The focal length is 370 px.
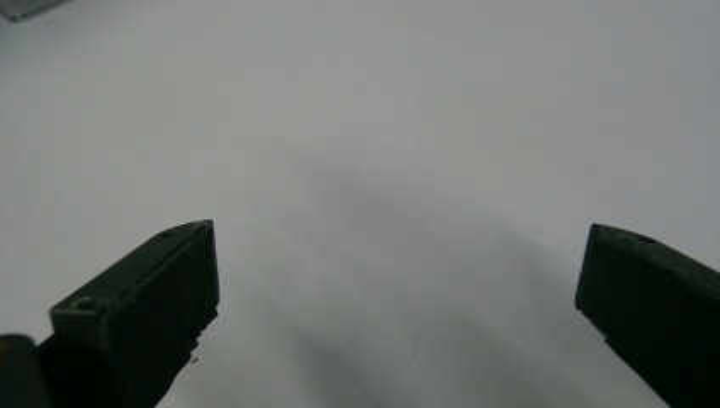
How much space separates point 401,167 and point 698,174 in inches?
4.82

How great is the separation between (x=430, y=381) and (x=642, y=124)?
15.4cm

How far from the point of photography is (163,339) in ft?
0.213

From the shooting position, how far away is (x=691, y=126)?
16.8cm

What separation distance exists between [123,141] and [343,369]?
153mm

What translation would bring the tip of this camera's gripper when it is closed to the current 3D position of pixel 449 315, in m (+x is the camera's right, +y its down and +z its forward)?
(0.021, 0.031, 0.011)

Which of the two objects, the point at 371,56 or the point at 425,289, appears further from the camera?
the point at 371,56

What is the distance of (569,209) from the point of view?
146 millimetres

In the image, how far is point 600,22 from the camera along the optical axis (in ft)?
0.722

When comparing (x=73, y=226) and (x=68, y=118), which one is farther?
(x=68, y=118)

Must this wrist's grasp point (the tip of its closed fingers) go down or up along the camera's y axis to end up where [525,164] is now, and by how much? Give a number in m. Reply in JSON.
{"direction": "up", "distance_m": 0.024}

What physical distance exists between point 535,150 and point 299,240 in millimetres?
111

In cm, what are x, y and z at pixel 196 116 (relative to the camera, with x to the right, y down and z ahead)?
(-8.4, -4.5, 18.8)

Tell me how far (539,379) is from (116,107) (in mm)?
228

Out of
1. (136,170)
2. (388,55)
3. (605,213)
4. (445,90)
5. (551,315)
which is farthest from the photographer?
(388,55)

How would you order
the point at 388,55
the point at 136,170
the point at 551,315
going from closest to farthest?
1. the point at 551,315
2. the point at 136,170
3. the point at 388,55

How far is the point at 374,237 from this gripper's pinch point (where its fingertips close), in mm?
31

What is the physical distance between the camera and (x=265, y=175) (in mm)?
164

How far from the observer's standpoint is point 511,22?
0.224m

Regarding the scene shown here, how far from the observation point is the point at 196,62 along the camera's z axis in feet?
0.711

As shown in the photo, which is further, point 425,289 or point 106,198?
point 106,198

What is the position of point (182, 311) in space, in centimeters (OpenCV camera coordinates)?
(-3.4, 2.1, 7.1)

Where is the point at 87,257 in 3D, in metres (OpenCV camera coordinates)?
(-0.107, 0.021, 0.144)

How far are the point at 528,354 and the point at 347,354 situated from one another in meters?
0.057

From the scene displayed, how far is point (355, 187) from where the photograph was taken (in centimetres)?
15.7

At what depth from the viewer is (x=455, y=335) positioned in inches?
4.72

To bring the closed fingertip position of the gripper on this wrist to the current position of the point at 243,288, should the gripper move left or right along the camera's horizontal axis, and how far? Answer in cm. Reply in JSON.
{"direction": "left", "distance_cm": 5.1}
